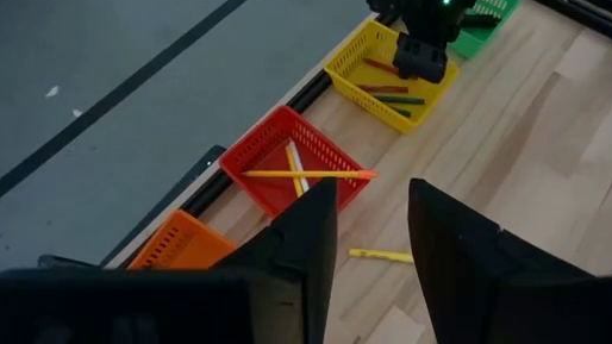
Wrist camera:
Q1. Which way, up or down in the wrist camera picture, should the jaws move so they point straight at the orange bin @ (170, 243)?
A1. down

Q2. The orange bin @ (170, 243): still ahead of the fingertips after they advance 400 millimetres in the direction they face?
A2. No.

